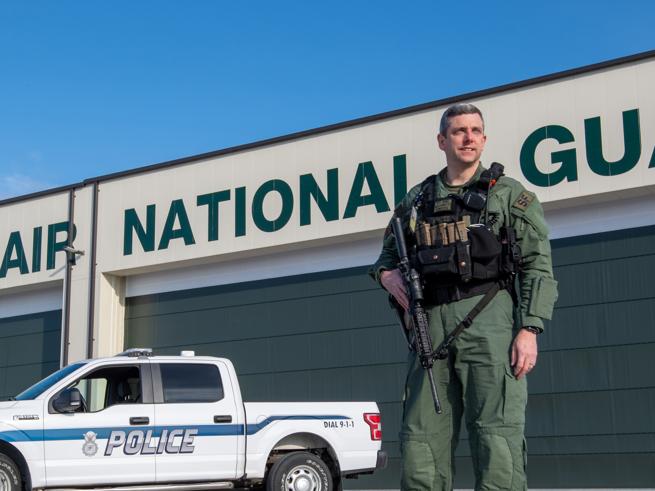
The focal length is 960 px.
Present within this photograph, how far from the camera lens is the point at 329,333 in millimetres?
22098

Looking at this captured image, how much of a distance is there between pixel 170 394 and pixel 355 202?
11.0 metres

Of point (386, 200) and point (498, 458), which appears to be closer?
point (498, 458)

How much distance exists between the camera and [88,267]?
25444mm

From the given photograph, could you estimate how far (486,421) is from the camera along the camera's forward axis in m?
4.31

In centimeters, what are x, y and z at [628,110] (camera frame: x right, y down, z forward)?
(587, -263, 1893)

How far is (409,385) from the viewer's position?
4565mm

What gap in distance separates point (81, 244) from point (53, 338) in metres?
2.73

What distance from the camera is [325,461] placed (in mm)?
11761

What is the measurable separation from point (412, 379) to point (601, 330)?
1521cm

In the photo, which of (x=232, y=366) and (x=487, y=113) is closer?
(x=232, y=366)

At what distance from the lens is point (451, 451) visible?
4.49 m

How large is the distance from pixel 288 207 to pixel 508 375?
60.8 feet

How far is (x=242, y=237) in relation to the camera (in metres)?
23.3

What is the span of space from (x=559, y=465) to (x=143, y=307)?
1185 cm

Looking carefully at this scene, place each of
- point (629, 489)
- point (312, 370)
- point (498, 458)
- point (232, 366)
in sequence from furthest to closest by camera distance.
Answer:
point (312, 370)
point (629, 489)
point (232, 366)
point (498, 458)

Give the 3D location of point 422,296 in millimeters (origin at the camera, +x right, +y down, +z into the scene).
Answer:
(447, 240, 4529)

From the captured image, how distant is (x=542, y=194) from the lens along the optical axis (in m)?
19.5

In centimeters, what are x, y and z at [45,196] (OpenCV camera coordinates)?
(-792, -137, 2677)

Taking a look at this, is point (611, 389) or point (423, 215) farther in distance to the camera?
point (611, 389)

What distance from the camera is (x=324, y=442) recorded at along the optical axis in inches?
455

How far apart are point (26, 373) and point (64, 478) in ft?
54.5

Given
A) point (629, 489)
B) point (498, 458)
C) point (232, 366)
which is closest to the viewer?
point (498, 458)
